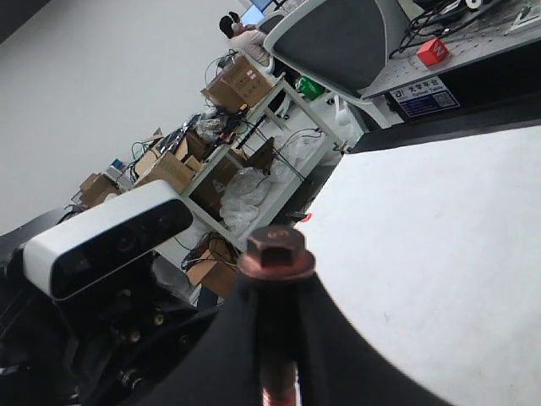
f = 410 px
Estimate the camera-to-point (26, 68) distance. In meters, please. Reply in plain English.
It's about 3.04 m away.
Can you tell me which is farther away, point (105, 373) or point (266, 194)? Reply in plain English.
That's point (266, 194).
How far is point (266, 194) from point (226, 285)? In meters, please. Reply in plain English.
The distance is about 0.54 m.
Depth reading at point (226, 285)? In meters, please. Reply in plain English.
Around 2.16 m.
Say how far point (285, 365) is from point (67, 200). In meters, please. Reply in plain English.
Approximately 3.40 m.
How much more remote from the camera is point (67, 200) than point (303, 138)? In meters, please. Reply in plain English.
0.75 m farther.
